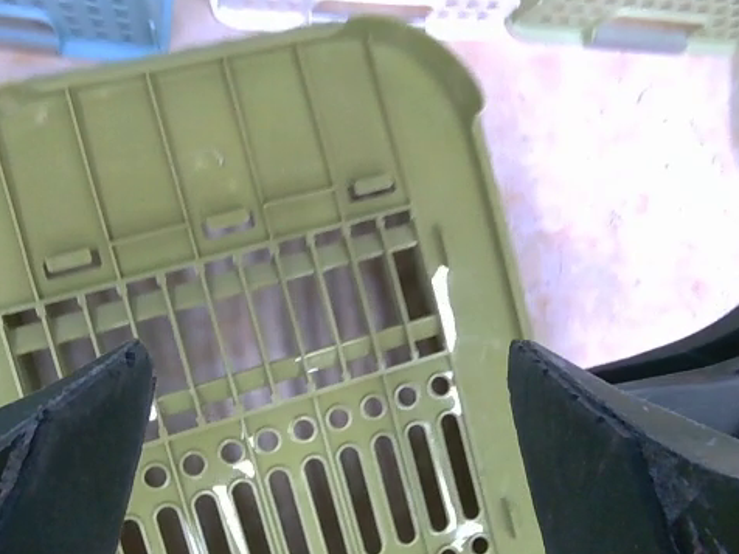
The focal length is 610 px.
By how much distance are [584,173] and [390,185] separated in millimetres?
251

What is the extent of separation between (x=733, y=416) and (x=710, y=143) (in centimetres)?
31.3

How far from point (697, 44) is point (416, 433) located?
16.12 inches

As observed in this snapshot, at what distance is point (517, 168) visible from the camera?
1.477 ft

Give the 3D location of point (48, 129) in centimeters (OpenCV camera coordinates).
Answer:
(-13.2, -6.1, 24.0)

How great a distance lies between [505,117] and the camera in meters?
0.45

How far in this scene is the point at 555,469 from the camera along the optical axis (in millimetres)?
119

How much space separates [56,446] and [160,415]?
0.524 ft

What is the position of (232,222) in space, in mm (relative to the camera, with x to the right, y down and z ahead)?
(-59, -23, 255)

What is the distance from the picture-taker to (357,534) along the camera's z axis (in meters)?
0.27

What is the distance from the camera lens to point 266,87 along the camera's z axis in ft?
0.85

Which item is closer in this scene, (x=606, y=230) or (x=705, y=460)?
(x=705, y=460)

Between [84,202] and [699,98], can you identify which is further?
[699,98]

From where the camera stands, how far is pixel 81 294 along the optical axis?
24.2cm

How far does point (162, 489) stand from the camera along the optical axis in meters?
0.25

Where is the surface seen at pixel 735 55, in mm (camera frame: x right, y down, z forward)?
(291, -177, 500)

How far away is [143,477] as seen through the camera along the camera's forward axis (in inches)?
9.57

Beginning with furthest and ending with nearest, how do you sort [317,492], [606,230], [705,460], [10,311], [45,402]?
[606,230] > [317,492] > [10,311] > [45,402] > [705,460]

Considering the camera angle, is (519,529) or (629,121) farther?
(629,121)

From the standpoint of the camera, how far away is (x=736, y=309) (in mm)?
291

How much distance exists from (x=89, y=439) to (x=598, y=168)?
43.8 centimetres

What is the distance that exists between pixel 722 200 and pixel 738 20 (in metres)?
0.13

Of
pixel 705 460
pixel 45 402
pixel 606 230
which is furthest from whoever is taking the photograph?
pixel 606 230
